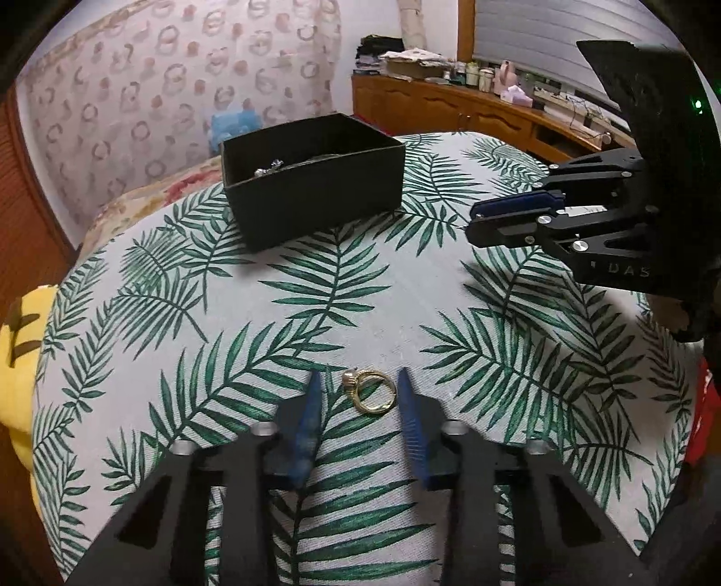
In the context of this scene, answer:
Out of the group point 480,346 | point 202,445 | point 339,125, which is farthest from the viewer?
point 339,125

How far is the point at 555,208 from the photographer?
0.116m

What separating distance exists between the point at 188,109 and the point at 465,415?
2.144m

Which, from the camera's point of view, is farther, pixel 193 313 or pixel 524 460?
pixel 193 313

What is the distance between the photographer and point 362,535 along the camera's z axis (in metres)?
0.086

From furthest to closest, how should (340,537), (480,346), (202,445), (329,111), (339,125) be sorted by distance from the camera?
(329,111), (339,125), (480,346), (202,445), (340,537)

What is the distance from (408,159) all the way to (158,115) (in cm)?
195.5

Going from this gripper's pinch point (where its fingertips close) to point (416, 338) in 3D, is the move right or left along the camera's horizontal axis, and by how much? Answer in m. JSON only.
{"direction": "right", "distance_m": 0.030}

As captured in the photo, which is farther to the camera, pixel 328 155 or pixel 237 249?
pixel 328 155

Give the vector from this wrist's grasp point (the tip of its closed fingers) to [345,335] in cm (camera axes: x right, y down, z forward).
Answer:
(-0.7, -2.0, 1.6)

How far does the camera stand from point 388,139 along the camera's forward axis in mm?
187

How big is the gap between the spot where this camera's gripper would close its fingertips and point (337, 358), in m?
0.016

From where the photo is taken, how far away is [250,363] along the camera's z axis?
0.137 metres

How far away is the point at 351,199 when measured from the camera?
0.624ft

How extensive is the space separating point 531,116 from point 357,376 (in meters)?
1.376

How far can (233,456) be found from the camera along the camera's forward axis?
63 millimetres

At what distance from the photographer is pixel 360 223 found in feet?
0.676

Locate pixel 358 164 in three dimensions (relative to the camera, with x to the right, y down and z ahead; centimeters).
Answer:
(-0.1, -9.6, 17.0)

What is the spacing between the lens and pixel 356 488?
0.100 metres

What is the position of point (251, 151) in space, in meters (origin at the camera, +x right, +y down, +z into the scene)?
(-0.108, -0.154, 0.229)

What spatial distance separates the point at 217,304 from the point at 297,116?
6.981 feet

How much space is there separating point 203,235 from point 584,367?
0.304 m

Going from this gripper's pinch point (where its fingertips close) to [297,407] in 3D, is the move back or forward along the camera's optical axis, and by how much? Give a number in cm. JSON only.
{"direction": "back", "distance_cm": 3.7}

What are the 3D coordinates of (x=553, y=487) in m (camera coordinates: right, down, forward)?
(0.053, 0.049, 0.050)

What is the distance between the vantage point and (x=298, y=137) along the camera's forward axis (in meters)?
0.242

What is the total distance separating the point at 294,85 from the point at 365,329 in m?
2.162

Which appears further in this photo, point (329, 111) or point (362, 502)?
point (329, 111)
